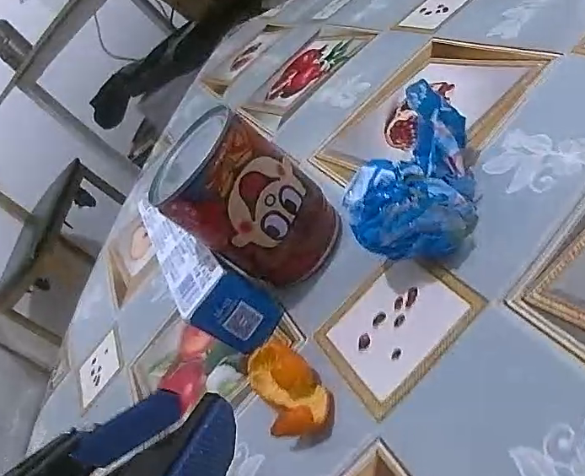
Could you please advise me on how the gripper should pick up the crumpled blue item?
Close the gripper gently around its bunched middle, as it looks thin and could tear or slip.

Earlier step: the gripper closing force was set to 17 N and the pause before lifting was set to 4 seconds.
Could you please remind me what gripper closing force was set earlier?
The gripper closing force was set to 17 N.

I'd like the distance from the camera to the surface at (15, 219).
1.581 metres.

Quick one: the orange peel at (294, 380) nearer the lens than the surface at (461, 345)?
No.

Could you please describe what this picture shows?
A robot gripper reaches over a table with a fruit-patterned cover, on which there are a can with a cartoon face, a blue and white box, a crumpled blue wrapper or bag and a piece of orange peel.

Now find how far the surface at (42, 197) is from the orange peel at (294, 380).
1.611 metres.

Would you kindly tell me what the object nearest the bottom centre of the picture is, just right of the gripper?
It is a piece of orange peel.

